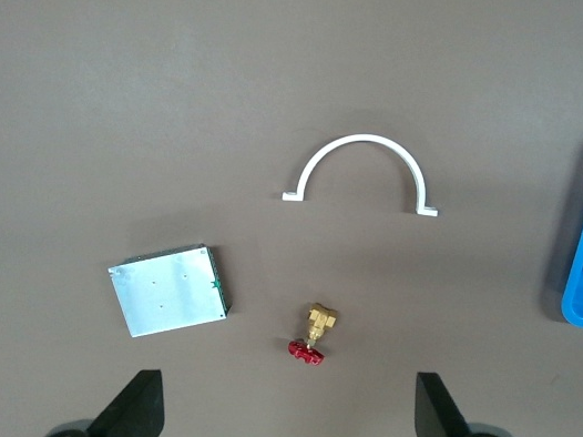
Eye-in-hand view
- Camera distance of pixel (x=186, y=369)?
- 0.614 m
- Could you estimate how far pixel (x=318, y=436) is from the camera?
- 0.628 m
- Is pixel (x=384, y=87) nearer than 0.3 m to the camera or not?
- no
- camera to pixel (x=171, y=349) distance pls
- 0.609 m
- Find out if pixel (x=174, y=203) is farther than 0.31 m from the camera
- yes
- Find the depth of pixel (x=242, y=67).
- 0.537 m
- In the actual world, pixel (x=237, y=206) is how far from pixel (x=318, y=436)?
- 0.363 m
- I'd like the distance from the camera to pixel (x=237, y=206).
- 0.569 m
